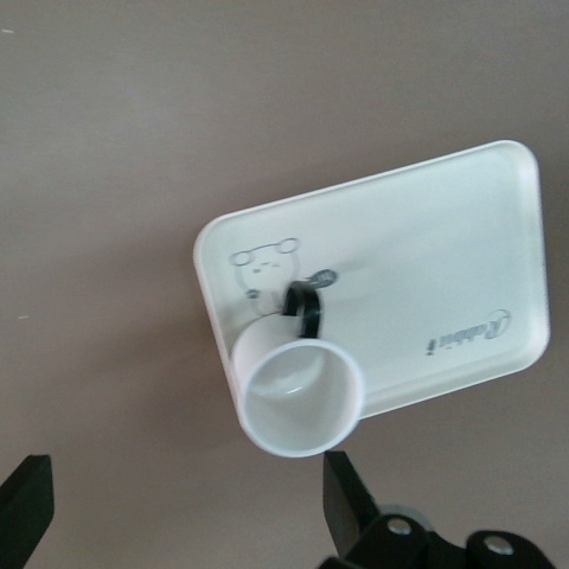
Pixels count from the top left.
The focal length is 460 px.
* **measured fingertip distance to the cup seen at (300,397):** 27.7 cm.
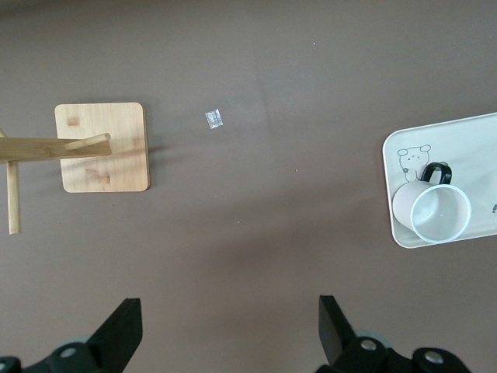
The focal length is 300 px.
* **measured fingertip distance to the small scrap:** 42.3 cm.
